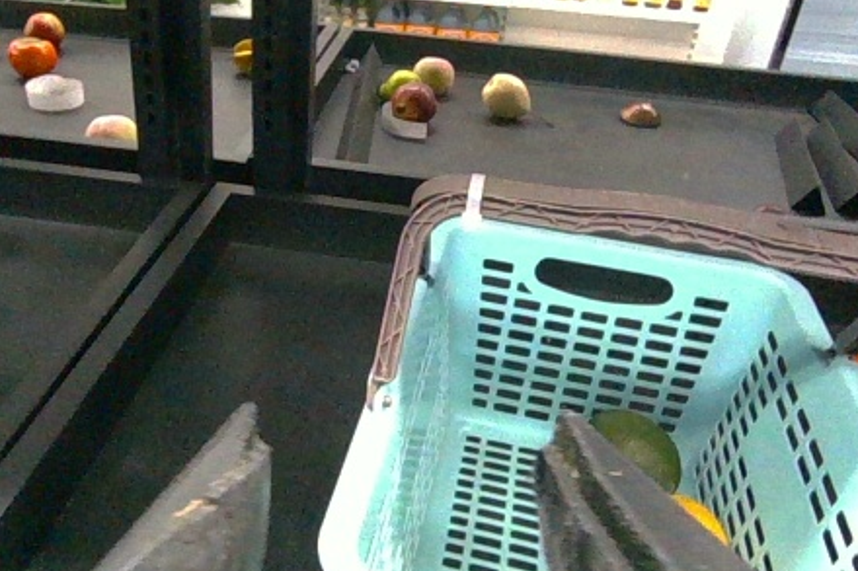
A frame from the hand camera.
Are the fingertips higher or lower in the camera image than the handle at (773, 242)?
lower
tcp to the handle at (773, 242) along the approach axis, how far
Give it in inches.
10.8 in
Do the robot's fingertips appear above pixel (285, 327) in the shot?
no
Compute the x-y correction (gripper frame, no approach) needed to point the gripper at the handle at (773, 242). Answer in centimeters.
21.4 cm right, 11.8 cm down
